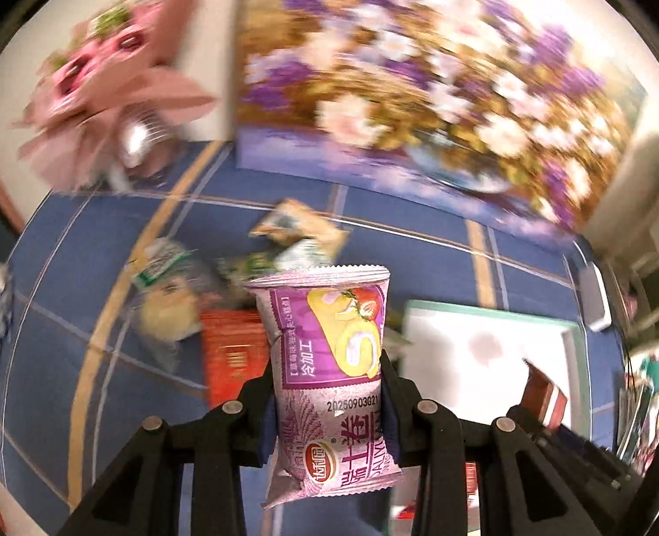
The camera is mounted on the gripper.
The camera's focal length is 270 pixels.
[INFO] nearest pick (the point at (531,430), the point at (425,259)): the point at (531,430)
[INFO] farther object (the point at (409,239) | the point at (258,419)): the point at (409,239)
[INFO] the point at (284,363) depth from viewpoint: 86 millimetres
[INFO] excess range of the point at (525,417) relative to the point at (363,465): 43 millimetres
